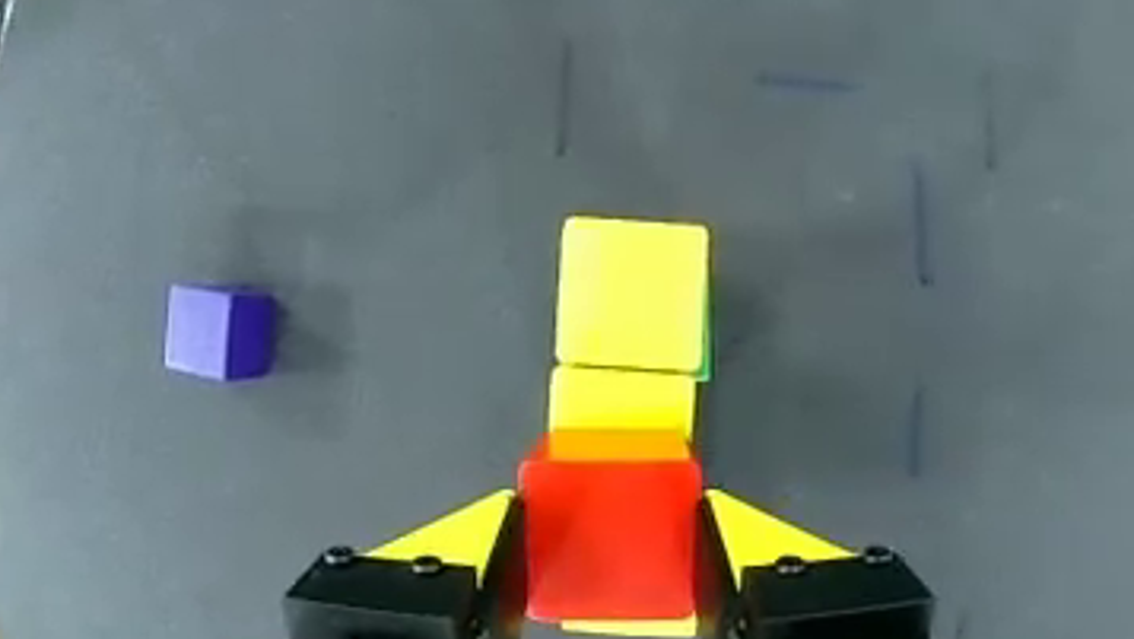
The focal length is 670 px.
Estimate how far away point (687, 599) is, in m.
0.100
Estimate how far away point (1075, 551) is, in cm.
21.7
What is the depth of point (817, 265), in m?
0.227
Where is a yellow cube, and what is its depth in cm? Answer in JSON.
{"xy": [630, 278], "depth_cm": 13.8}
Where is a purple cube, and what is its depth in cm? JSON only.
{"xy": [220, 329], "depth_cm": 19.4}
